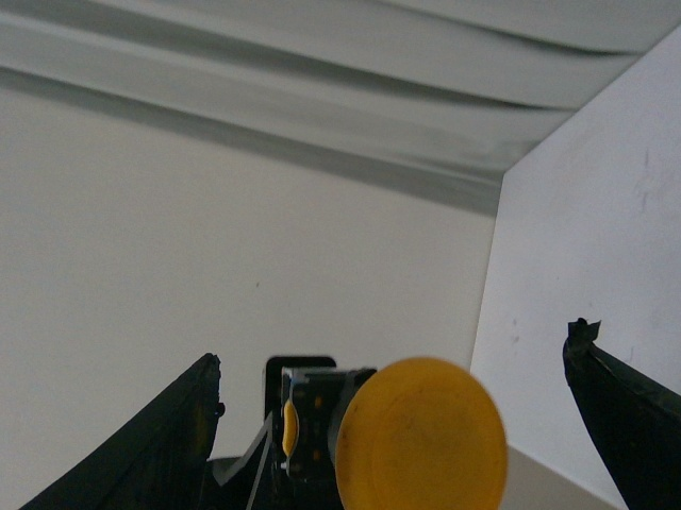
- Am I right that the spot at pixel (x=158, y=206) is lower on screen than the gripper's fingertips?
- no
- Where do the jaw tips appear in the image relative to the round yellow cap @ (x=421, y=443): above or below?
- above
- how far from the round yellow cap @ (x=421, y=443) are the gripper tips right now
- 2.5 cm
